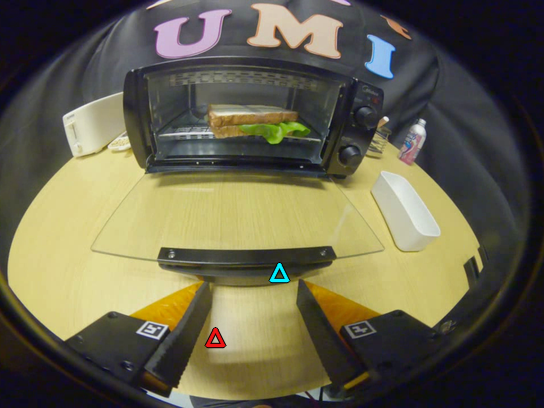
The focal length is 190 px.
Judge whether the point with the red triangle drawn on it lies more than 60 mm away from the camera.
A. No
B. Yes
B. Yes
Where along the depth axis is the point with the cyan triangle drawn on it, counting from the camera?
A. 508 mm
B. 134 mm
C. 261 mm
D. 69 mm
B. 134 mm
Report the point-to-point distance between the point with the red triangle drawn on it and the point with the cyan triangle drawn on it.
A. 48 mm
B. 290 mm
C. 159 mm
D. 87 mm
D. 87 mm
